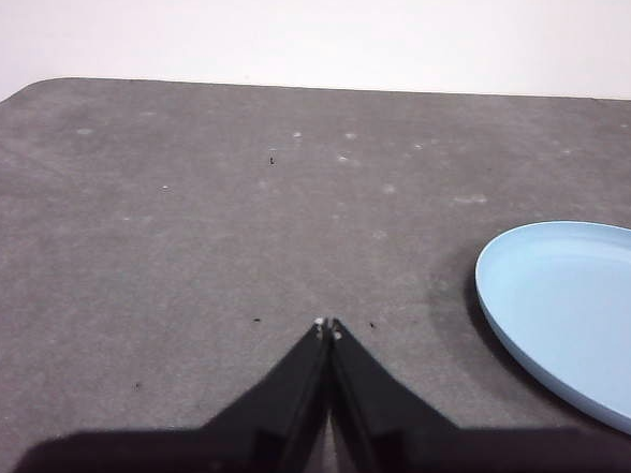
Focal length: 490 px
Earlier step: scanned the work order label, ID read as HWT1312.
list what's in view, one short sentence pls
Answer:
A light blue plate, a dark grey tabletop, a pale wall and the dark gripper fingers.
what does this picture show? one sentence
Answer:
A wrist-camera view of a mostly empty, speckled grey surface, with a shallow light blue dish partly cut off at the right and the gripper at the bottom.
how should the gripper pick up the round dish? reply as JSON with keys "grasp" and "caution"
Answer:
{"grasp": "pinch the rim with one finger inside and one outside", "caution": "keep it level and don't press the fingertips hard into the table"}
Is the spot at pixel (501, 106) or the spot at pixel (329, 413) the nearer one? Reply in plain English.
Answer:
The nearer one is the spot at pixel (329, 413).
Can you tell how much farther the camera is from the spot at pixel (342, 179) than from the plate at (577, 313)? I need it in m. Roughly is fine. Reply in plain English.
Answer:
Around 0.17 m, I think.
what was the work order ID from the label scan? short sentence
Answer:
The work order ID was HWT1312.
